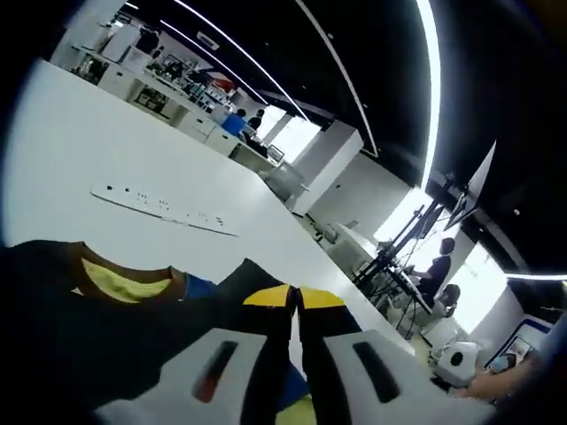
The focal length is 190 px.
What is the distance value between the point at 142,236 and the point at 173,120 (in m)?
2.48

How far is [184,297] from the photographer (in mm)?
155

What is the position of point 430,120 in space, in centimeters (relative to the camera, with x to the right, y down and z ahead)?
(177.0, -111.5, 171.5)

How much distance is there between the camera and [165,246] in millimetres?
201

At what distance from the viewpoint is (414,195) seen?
4073 mm

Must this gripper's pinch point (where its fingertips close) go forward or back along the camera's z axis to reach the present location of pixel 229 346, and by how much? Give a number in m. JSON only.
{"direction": "back", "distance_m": 0.073}

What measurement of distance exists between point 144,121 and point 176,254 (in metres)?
0.56

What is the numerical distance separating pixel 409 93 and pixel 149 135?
311.3 cm

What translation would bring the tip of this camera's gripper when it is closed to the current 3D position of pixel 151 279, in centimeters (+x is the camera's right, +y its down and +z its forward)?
(-14.5, 2.5, 1.9)

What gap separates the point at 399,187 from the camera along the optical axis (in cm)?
433.3

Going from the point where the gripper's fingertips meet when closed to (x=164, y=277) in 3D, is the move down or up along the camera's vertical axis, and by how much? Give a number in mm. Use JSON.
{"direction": "down", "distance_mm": 26}

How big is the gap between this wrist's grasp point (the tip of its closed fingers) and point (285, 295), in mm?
27

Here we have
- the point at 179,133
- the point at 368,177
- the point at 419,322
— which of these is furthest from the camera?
the point at 368,177

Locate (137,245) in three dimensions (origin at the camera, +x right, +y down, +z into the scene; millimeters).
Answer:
(-185, 46, 163)

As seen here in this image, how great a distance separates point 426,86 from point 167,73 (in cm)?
563.5

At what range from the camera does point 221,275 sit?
0.24 meters

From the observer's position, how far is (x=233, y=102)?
4.33 m

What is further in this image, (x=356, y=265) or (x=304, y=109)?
(x=304, y=109)

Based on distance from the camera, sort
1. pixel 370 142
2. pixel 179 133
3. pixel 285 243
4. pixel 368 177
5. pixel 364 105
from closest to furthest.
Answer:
pixel 285 243, pixel 179 133, pixel 364 105, pixel 370 142, pixel 368 177

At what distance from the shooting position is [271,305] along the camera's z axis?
0.284ft

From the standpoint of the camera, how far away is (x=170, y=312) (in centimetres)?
12.9

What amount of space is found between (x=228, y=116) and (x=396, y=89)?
2577 mm

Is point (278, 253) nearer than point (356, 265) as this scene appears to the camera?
Yes

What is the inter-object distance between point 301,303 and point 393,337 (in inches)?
22.59

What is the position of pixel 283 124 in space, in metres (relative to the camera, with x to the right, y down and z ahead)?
(-0.313, -2.837, 5.924)

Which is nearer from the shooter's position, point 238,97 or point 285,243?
point 285,243

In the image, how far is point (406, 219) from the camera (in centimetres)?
403.5
